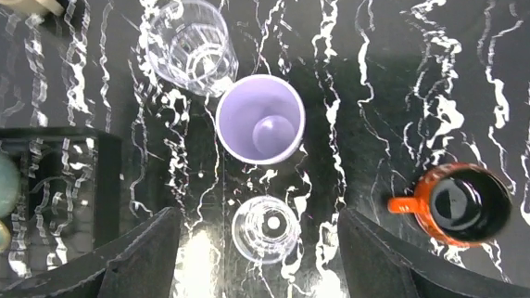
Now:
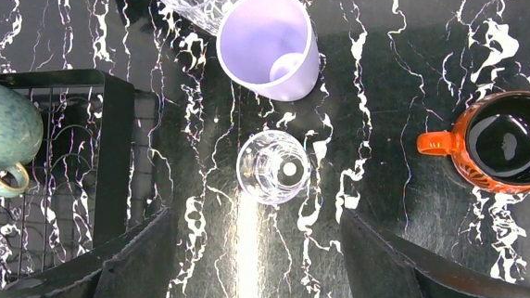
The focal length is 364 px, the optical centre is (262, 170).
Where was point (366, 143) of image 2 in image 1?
[341, 199]
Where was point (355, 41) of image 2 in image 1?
[329, 107]
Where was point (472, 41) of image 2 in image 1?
[427, 113]
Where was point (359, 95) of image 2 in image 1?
[334, 155]
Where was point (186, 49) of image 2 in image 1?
[169, 105]
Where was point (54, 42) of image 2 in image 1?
[24, 89]
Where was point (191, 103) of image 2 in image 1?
[175, 158]
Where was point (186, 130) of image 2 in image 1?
[171, 184]
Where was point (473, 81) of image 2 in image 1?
[429, 147]
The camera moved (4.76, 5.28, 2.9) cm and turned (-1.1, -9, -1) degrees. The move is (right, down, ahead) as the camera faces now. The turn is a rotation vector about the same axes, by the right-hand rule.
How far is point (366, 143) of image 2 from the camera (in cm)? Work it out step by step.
Match in image 1: (341, 199)
Lens distortion: small
Corrected for the turn = (341, 199) rotated by (1.1, 9, 1) degrees = (403, 195)
Parallax in y = 195 − 143 = 52 px
Pixels from centre = 195 − 170 = 25 px
Depth = (focal length × move down − pixels from centre × move ahead) / parallax = (364 × 5.28 − 25 × 2.9) / 52 = (1921.92 − 72.5) / 52 = 1849.42 / 52 = 35.6 cm
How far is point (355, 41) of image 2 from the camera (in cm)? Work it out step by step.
Match in image 1: (329, 107)
Lens distortion: small
Corrected for the turn = (329, 107) rotated by (1.1, 9, 1) degrees = (392, 99)
Parallax in y = 99 − 41 = 58 px
Pixels from centre = 99 − 170 = -71 px
Depth = (focal length × move down − pixels from centre × move ahead) / parallax = (364 × 5.28 − (-71) × 2.9) / 58 = (1921.92 − (-205.9)) / 58 = 2127.82 / 58 = 36.7 cm
